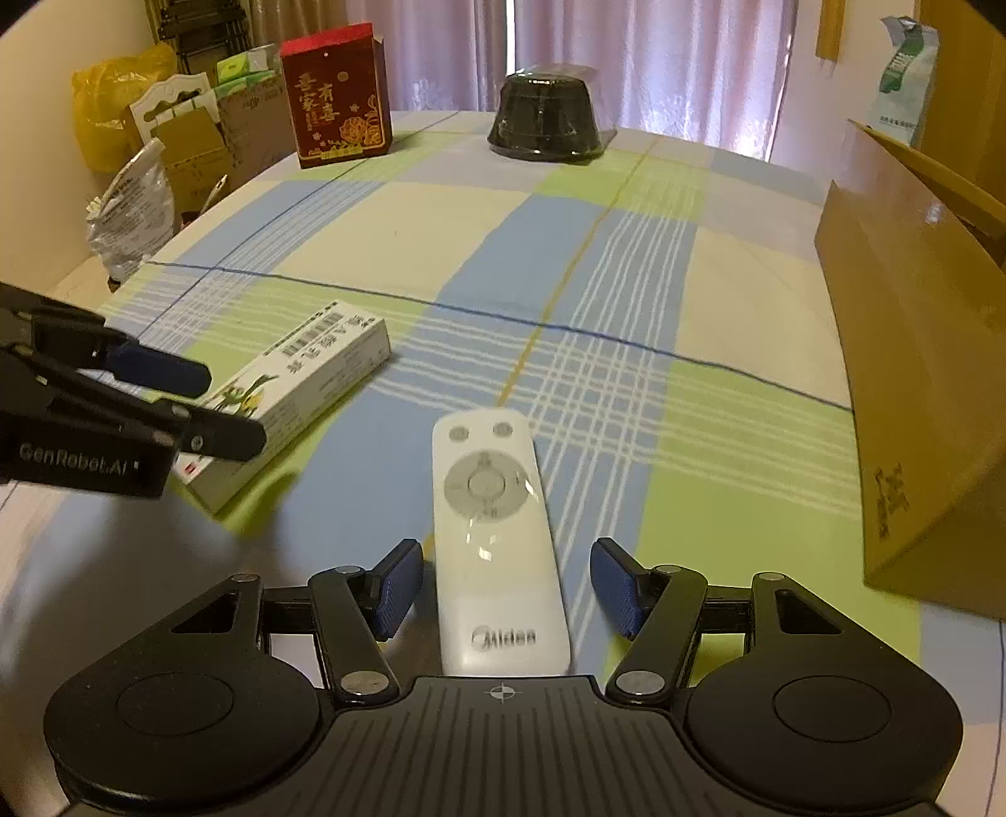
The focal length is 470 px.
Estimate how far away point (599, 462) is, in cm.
19.8
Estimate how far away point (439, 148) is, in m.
0.461
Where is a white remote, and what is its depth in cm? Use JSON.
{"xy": [497, 577], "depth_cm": 15.2}
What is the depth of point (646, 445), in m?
0.203
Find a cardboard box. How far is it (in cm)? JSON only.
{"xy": [337, 80], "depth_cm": 37.2}
